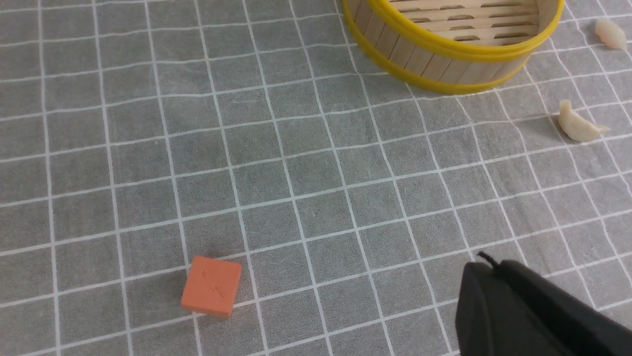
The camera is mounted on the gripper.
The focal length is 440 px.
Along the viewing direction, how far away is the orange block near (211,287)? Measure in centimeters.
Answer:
31.8 centimeters
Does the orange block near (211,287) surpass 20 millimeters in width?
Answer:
Yes
